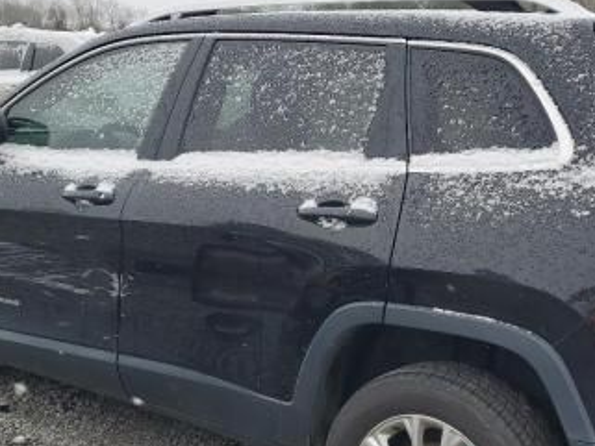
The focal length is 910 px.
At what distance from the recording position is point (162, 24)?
11.2 feet

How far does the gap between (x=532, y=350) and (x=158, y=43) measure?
1.86 metres

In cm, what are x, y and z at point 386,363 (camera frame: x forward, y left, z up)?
(268, -26, -42)

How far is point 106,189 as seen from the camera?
321 centimetres

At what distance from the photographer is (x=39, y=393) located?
4.25m

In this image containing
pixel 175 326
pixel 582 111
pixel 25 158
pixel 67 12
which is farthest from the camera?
pixel 67 12

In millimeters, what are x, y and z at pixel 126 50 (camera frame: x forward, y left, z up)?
(3489, 624, 632)

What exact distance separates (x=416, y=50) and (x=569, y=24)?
441 mm

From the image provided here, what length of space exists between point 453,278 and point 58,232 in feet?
5.30

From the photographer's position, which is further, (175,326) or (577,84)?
(175,326)

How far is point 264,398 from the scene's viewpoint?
2.79 m

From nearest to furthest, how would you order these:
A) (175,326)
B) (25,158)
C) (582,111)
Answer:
(582,111)
(175,326)
(25,158)

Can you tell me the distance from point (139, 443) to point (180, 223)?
1.22m

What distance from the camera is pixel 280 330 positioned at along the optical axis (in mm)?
2704

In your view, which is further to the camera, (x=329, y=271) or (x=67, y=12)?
(x=67, y=12)

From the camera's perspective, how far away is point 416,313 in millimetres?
2390

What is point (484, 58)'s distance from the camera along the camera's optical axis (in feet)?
8.19

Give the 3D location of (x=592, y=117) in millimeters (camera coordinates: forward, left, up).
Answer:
(2248, -734, 264)

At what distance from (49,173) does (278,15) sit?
1.07 meters

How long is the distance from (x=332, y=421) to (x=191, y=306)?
0.58 metres

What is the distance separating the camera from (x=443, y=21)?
2.63m

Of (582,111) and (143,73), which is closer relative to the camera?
(582,111)

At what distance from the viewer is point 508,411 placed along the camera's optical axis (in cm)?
226
